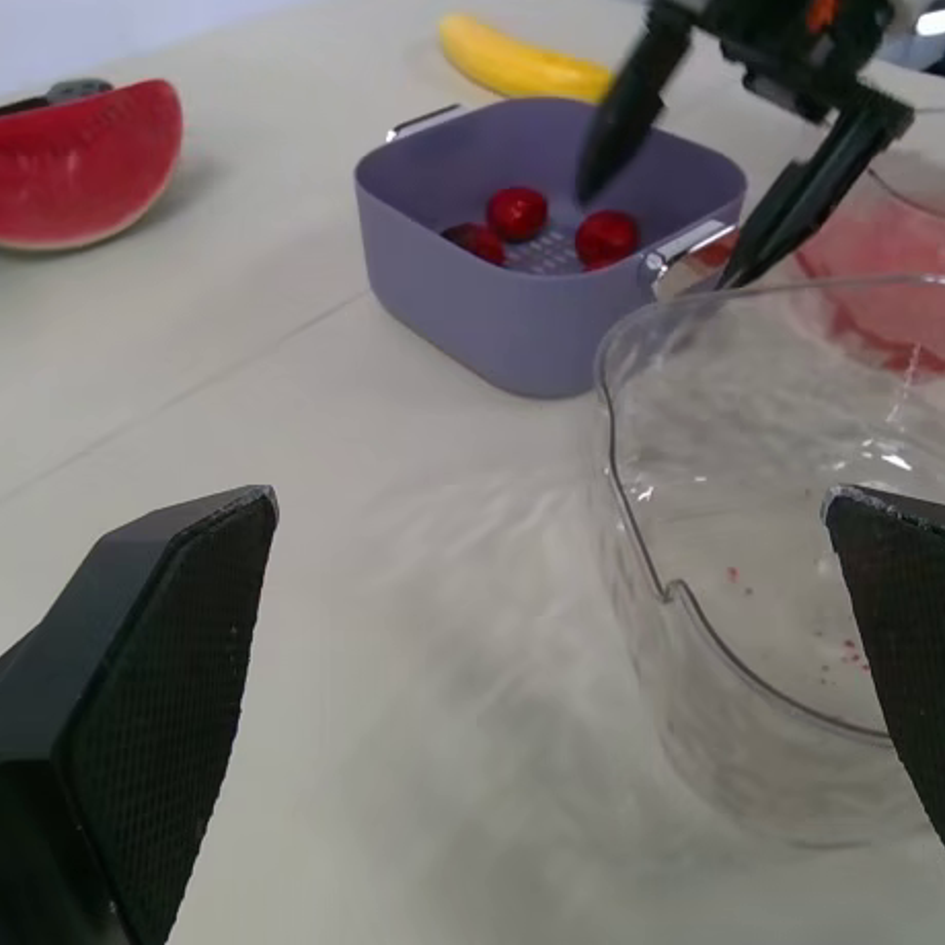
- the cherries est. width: 3.2 cm.
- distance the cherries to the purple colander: 12.1 cm.
